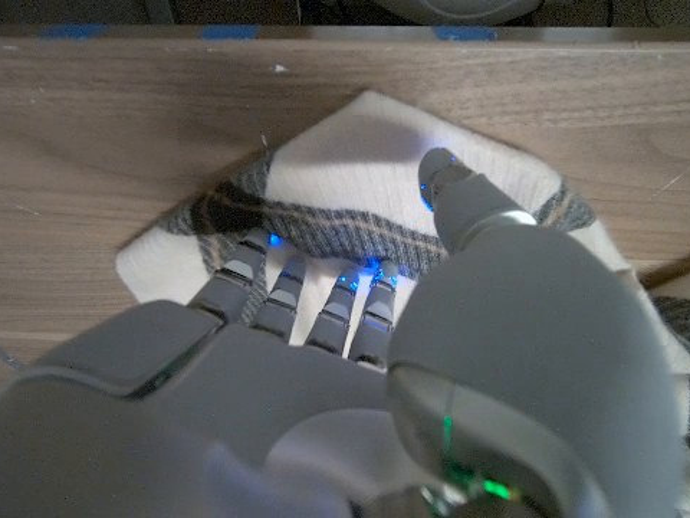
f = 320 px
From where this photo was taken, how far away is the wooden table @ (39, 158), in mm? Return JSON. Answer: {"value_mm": 168}
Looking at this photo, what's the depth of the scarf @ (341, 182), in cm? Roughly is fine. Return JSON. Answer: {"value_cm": 16}
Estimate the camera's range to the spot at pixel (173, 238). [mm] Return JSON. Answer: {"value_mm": 185}
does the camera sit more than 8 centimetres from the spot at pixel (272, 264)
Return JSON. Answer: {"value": true}
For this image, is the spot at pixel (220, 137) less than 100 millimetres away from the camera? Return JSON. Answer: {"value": false}
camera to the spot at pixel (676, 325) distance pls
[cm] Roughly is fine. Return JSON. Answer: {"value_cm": 22}
